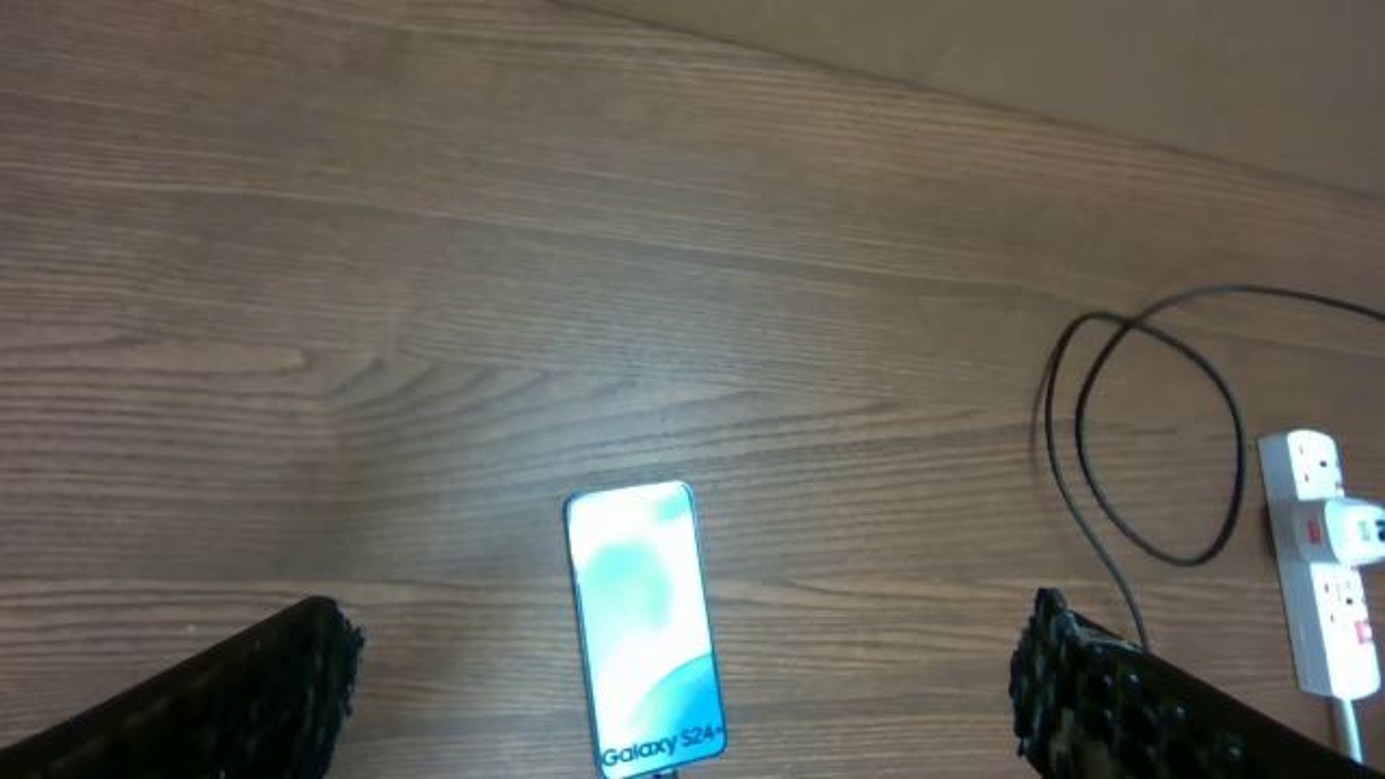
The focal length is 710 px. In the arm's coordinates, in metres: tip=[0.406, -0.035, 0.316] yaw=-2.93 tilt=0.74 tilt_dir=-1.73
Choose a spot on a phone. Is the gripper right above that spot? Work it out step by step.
Phone: at (632, 526)
Where the gripper would land: (510, 569)
Gap right in the picture ≈ 0.068 m
Gap up in the picture ≈ 0.025 m
Picture right, in the arm's axes = (cos(yaw), sin(yaw)) = (cos(-2.93), sin(-2.93)) = (-0.978, -0.210)
Picture up, in the arm's axes = (-sin(yaw), cos(yaw)) = (0.210, -0.978)
Move = gap right × picture right + gap up × picture up = 0.068 × (-0.978, -0.210) + 0.025 × (0.210, -0.978) = (-0.061, -0.039) m
Target = tip + move = (0.406, -0.035) + (-0.061, -0.039) = (0.345, -0.074) m
Distance to move = √((-0.061)² + (-0.039)²) = 0.072 m
Lined up (within 0.02 m)? 0.072 ≥ 0.02, so no
